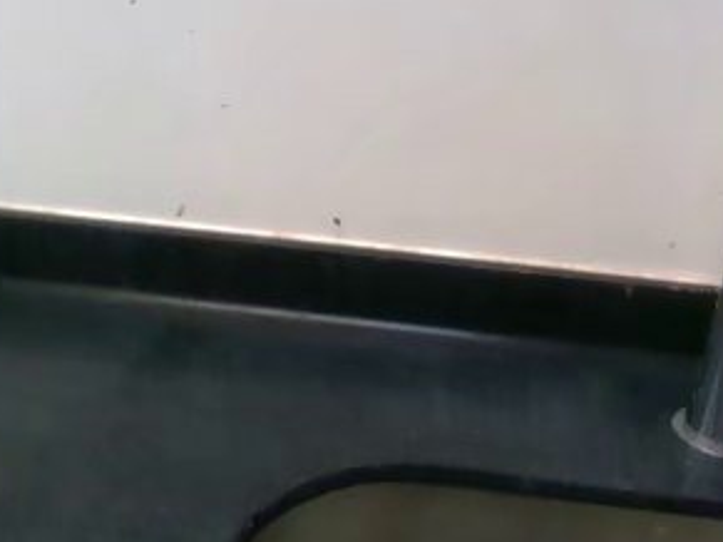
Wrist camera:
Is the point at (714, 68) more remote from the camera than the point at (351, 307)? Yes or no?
No
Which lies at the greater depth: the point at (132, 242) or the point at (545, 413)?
That's the point at (132, 242).
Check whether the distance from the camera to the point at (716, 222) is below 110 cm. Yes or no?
Yes
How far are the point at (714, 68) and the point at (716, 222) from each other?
That's roughly 8.0 cm.
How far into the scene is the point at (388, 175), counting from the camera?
I'd estimate 45.0 cm.
